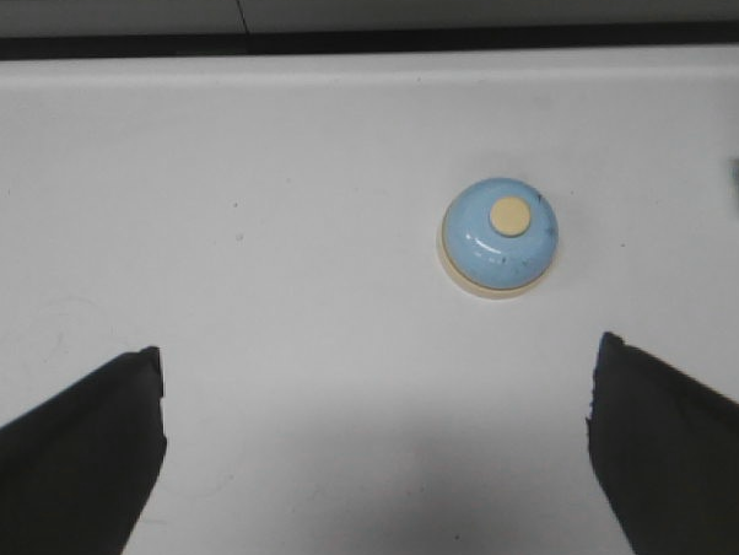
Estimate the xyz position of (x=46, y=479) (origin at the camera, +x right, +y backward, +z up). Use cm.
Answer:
(-3.7, -7.2, -2.3)

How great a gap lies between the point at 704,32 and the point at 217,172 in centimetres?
30.7

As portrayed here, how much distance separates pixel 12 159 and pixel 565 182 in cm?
32.4

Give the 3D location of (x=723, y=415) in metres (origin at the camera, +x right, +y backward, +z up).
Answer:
(0.043, -0.074, -0.017)

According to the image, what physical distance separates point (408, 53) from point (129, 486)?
33.5cm

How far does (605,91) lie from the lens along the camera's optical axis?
360 millimetres

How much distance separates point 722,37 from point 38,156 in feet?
1.376

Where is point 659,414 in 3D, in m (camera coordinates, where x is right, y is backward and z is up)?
(0.040, -0.084, -0.019)

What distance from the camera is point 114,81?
37.0 cm

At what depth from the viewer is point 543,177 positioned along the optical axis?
0.347 meters

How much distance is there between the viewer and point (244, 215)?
344 millimetres

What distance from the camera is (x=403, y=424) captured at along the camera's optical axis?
31.0 cm

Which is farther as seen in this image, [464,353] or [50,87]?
[50,87]

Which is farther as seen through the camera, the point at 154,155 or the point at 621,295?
the point at 154,155

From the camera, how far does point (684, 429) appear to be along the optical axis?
7.9 cm

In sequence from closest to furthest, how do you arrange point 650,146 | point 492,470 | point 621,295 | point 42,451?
point 42,451, point 492,470, point 621,295, point 650,146

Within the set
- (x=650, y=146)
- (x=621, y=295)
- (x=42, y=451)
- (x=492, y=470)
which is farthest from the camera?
(x=650, y=146)

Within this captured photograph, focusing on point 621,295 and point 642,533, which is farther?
point 621,295

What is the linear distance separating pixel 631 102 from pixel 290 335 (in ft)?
0.798

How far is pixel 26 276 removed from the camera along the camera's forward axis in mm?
336

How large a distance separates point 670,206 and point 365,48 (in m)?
0.204

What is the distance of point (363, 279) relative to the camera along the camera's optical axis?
0.332m

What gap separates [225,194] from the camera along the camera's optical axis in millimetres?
348
